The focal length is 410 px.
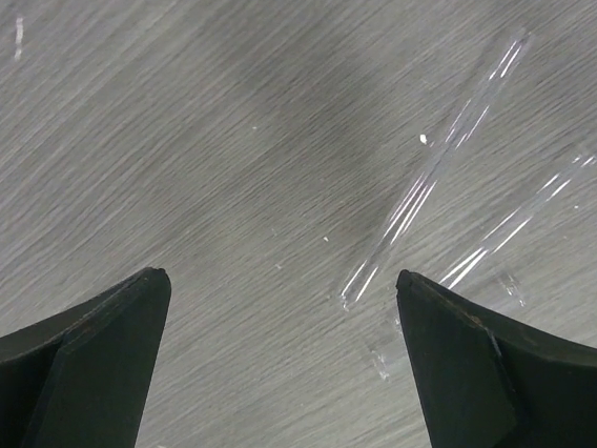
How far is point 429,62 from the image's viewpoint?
0.22m

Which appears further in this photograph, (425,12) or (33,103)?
(33,103)

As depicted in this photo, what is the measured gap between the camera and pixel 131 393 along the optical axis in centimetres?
11.4

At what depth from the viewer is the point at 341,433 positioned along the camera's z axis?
0.939 feet

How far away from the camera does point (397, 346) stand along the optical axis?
267mm

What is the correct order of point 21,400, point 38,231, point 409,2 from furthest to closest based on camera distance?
point 38,231, point 409,2, point 21,400

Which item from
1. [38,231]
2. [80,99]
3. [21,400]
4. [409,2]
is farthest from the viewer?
[38,231]

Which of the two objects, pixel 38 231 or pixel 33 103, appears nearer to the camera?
pixel 33 103

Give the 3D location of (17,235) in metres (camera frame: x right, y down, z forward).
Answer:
(-0.185, 0.007, 0.266)

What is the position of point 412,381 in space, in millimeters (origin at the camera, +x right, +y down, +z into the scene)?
(75, 104, 272)

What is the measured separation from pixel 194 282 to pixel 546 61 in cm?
23.8

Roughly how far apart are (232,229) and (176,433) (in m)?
0.16

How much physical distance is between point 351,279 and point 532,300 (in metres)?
0.11

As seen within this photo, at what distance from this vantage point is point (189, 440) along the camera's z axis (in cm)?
29.7

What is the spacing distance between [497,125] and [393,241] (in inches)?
3.39

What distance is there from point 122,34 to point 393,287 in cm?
21.8

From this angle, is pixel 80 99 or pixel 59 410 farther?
pixel 80 99

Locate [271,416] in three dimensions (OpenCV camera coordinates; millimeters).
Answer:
(-19, 135, 287)

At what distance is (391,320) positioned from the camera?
26.2cm

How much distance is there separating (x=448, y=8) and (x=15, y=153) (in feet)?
0.88

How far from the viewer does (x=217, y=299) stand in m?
0.27

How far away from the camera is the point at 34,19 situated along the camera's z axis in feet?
0.76

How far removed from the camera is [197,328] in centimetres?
27.4
